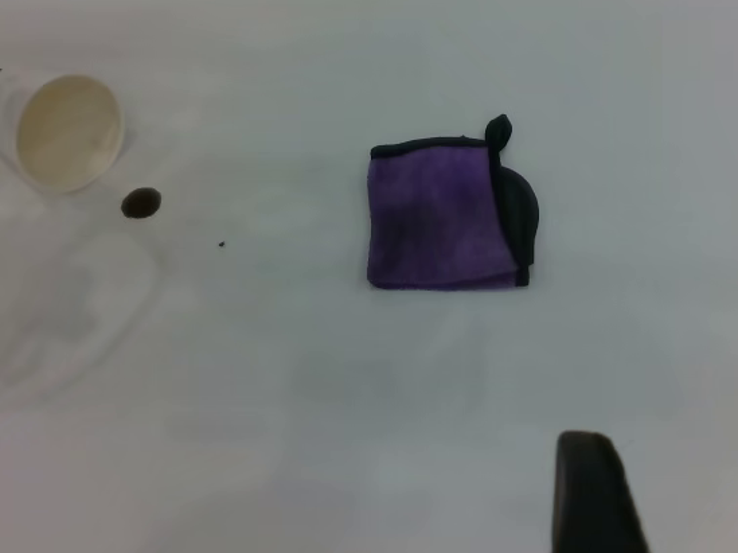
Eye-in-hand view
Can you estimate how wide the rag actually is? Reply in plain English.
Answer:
Something like 0.121 meters.
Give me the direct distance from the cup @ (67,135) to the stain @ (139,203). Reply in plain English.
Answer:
That's roughly 0.087 meters.
